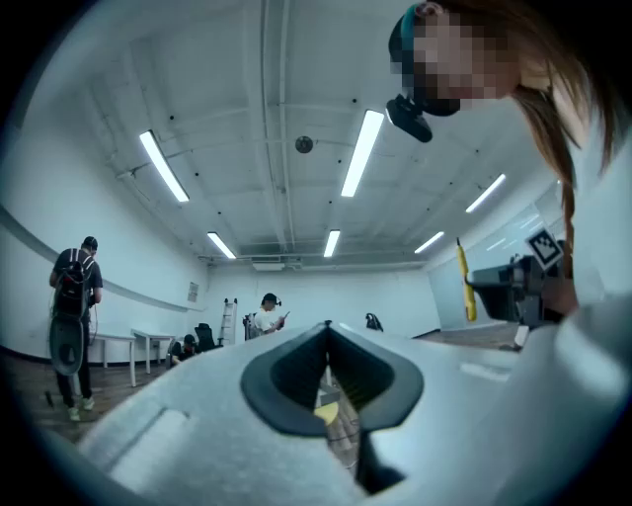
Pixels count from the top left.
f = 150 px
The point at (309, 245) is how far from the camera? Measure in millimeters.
about 4624 millimeters

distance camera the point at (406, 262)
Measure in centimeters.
about 473.1 centimeters

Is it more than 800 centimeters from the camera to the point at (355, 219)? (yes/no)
no

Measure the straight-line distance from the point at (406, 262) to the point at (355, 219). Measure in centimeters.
about 250.9 centimeters

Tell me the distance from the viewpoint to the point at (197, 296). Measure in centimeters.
about 349.1 centimeters

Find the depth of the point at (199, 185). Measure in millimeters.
about 2097 millimeters

